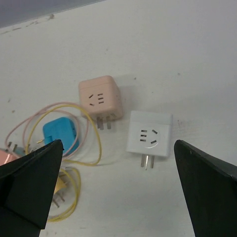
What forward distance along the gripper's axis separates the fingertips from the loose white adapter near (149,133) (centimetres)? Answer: 7.2 centimeters
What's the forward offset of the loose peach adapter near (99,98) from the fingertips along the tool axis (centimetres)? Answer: 12.9 centimeters
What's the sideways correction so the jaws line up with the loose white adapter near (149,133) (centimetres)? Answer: right: 4.1 centimeters
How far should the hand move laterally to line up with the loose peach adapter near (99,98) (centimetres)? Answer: left: 2.8 centimeters
